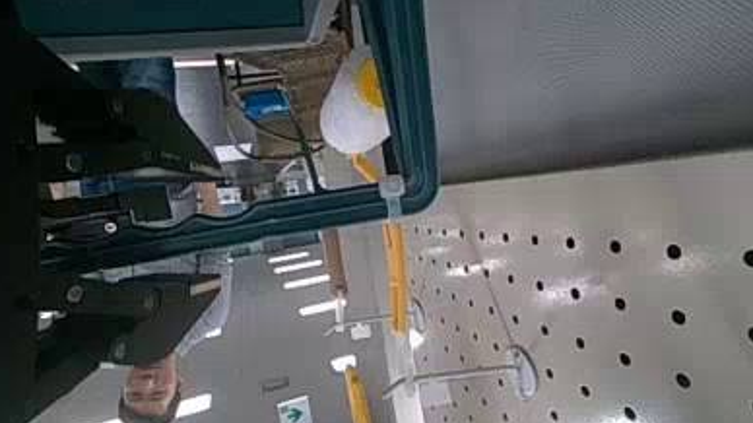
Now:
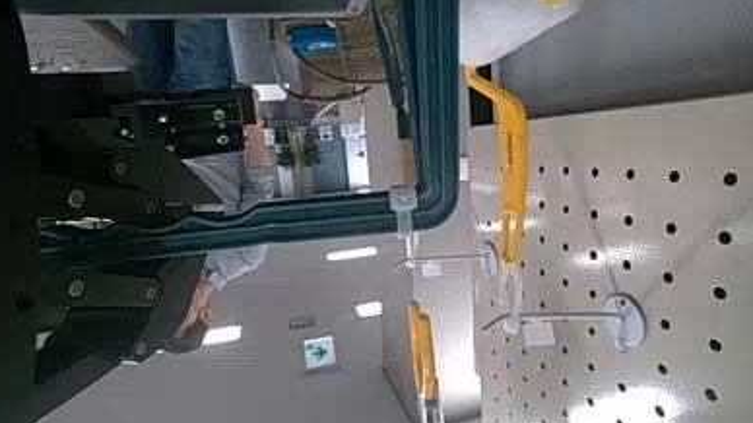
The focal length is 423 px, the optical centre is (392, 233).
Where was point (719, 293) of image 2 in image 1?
[579, 343]
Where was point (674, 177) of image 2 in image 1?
[534, 240]
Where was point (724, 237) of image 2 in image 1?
[575, 293]
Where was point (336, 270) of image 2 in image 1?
[306, 325]
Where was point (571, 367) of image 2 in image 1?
[491, 418]
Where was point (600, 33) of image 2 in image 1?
[478, 112]
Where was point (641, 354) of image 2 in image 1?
[537, 402]
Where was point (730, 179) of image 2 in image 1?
[572, 242]
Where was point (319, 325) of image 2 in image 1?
[292, 384]
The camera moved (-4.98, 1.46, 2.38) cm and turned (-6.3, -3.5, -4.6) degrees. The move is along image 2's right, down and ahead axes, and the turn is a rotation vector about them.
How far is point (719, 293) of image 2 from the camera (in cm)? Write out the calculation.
Same point in image 1: (579, 343)
Lens distortion: small
Without the rotation = (579, 343) rotated by (6.3, 3.5, 4.6) degrees = (598, 313)
Parallax in x = 598 - 719 = -121 px
Pixels from centre = 598 - 392 = 206 px
Depth = (focal length * move right - pixels from centre * move ahead) / parallax = (423 * (-4.98) - 206 * 2.38) / (-121) = (-2106.54 - 490.28) / (-121) = -2596.82 / (-121) = 21.5 cm
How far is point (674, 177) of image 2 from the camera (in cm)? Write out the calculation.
Same point in image 1: (534, 240)
Lens distortion: small
Without the rotation = (534, 240) rotated by (6.3, 3.5, 4.6) degrees = (565, 206)
Parallax in x = 565 - 674 = -109 px
Pixels from centre = 565 - 392 = 173 px
Depth = (focal length * move right - pixels from centre * move ahead) / parallax = (423 * (-4.98) - 173 * 2.38) / (-109) = (-2106.54 - 411.74) / (-109) = -2518.28 / (-109) = 23.1 cm
